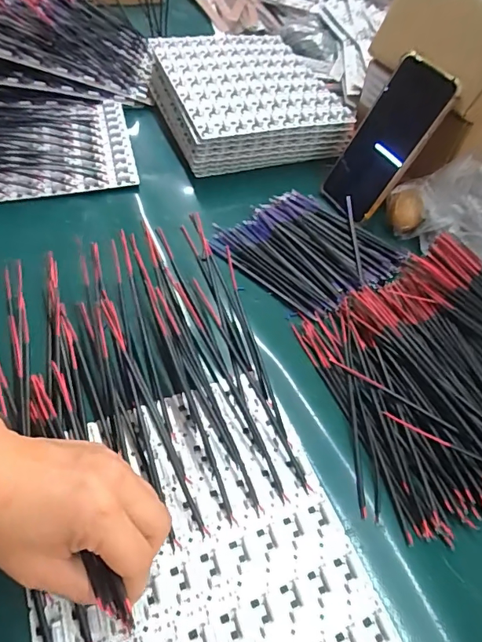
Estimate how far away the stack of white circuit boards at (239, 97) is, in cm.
59.5
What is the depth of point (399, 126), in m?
0.477
